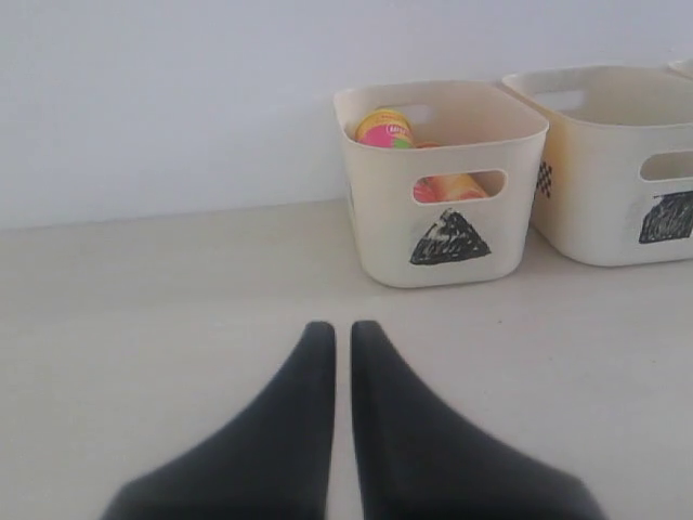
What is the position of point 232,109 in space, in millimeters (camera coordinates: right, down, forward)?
(-133, -150, 635)

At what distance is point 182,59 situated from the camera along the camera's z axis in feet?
1.973

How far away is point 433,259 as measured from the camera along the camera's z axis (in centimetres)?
47.8

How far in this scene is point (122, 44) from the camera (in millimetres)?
589

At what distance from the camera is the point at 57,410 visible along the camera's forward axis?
1.302 feet

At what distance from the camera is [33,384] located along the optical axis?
1.390ft

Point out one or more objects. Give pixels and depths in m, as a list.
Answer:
- square bin (591, 205): 0.481 m
- triangle bin (378, 222): 0.467 m

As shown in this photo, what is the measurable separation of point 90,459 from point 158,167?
39.1 cm

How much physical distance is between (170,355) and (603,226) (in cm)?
39.5

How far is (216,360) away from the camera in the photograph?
17.17 inches

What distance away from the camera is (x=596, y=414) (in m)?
0.362

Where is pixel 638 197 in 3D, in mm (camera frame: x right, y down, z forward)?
(254, -33, 465)

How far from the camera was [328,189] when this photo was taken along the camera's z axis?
2.300ft

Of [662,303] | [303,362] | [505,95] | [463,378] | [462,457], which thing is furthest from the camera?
[505,95]

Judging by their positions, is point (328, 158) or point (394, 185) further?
point (328, 158)

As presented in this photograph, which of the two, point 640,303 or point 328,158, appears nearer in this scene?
point 640,303

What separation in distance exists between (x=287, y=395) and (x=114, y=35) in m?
0.606

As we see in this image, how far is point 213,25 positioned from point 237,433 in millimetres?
591
